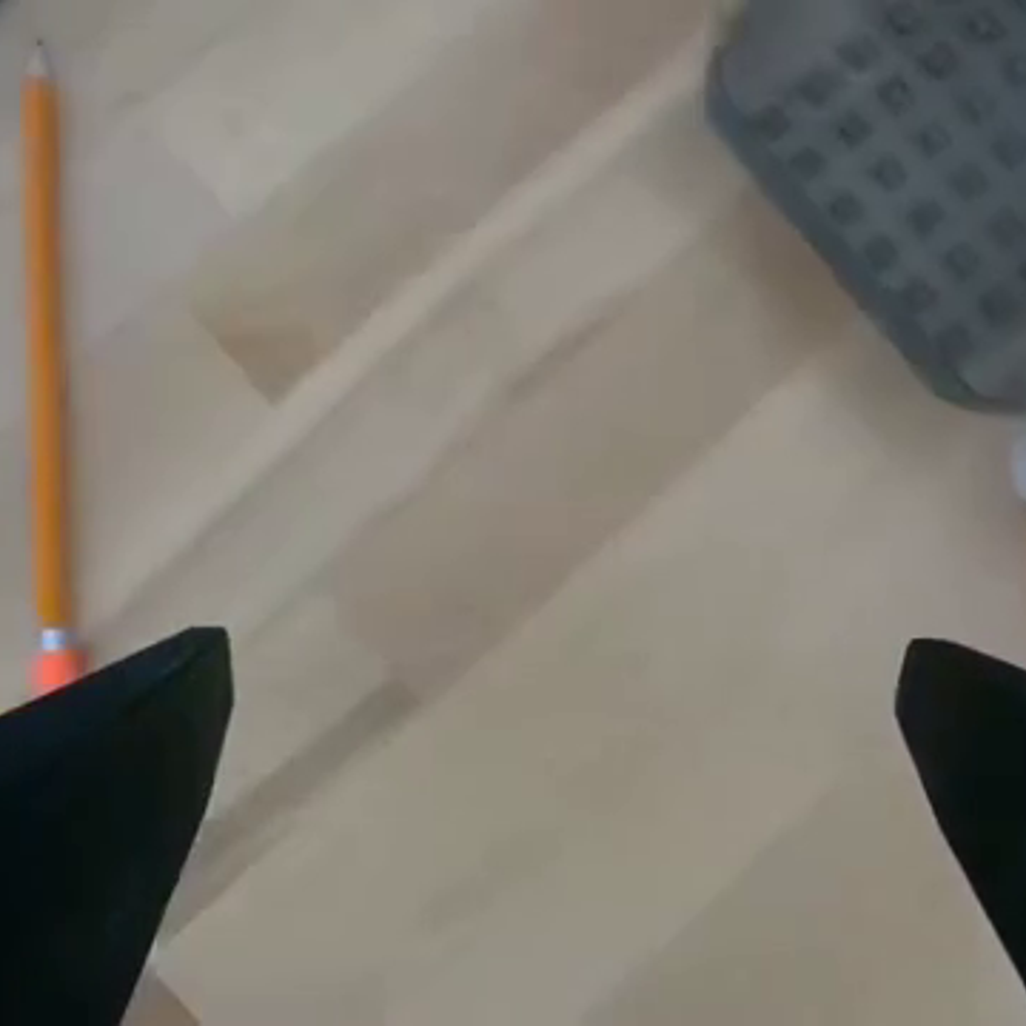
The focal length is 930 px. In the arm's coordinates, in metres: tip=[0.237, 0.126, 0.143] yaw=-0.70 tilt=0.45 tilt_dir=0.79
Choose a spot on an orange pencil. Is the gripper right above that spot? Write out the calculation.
Orange pencil: pixel (49, 437)
Spot straight below the gripper: (503, 647)
Offset right in the image ≈ -0.129 m
Offset up in the image ≈ 0.060 m
Image right, in the arm's axes = (cos(yaw), sin(yaw)) = (cos(-0.70), sin(-0.70)) = (0.765, -0.644)
Image up, in the arm's axes = (-sin(yaw), cos(yaw)) = (0.644, 0.765)
Move = offset right × image right + offset up × image up = -0.129 × (0.765, -0.644) + 0.060 × (0.644, 0.765) = (-0.060, 0.129) m
New position = tip + move = (0.237, 0.126) + (-0.060, 0.129) = (0.177, 0.255) m
Distance to move = √((-0.060)² + 0.129²) = 0.142 m
Lined up (within 0.02 m)? 0.142 ≥ 0.02, so no
